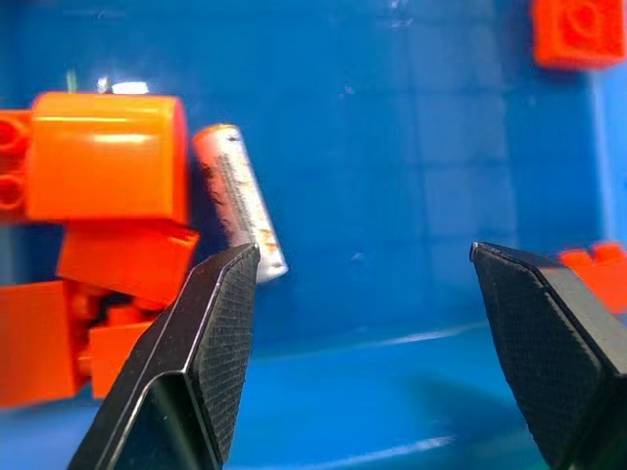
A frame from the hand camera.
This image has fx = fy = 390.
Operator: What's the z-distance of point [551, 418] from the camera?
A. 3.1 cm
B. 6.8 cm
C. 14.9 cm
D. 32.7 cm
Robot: B
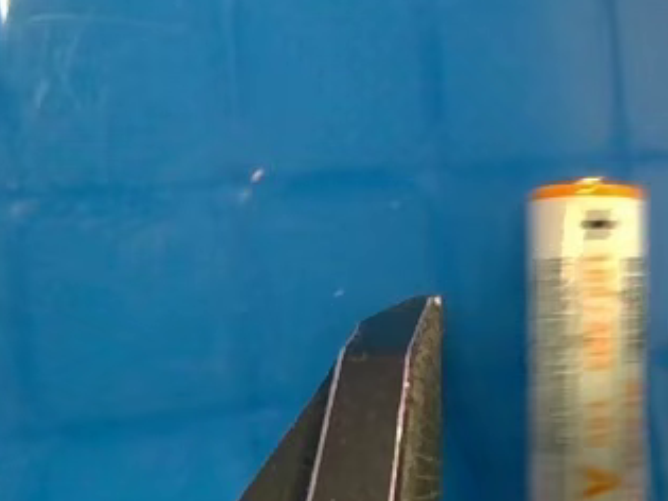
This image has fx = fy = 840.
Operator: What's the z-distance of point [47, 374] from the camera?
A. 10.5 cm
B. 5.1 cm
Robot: A
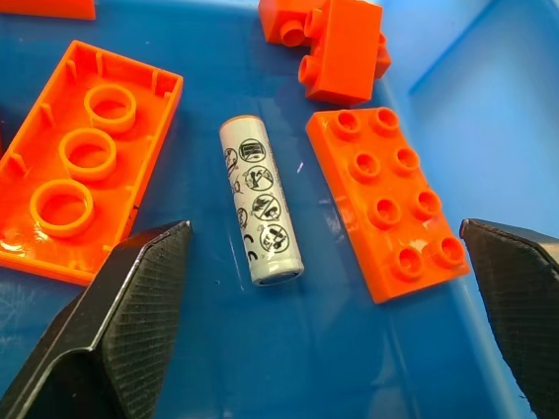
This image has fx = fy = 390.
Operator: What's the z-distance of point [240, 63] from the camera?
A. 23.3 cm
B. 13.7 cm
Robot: B
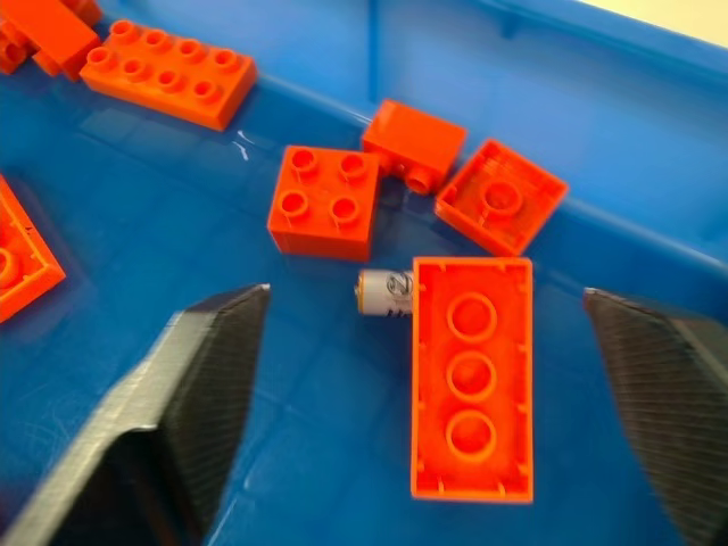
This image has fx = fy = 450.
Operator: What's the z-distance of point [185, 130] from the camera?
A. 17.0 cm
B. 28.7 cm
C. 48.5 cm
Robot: A
